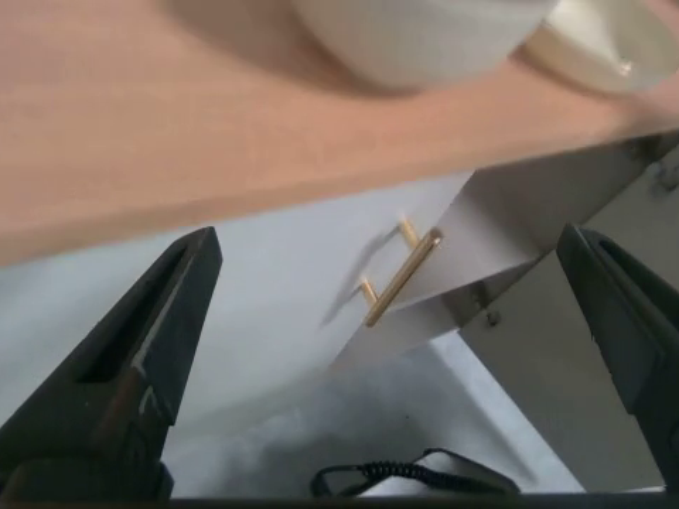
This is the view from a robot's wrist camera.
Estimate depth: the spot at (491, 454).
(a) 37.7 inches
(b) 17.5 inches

(a) 37.7 inches

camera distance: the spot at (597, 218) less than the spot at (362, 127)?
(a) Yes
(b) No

(b) No

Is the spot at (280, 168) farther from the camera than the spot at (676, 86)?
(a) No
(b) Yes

(a) No

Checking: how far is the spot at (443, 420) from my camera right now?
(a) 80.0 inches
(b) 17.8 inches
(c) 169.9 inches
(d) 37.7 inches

(d) 37.7 inches

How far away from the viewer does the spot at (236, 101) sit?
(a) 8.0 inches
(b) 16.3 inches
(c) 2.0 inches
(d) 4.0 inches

(a) 8.0 inches

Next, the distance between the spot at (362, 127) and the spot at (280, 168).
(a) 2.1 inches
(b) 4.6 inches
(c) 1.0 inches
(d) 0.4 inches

(a) 2.1 inches

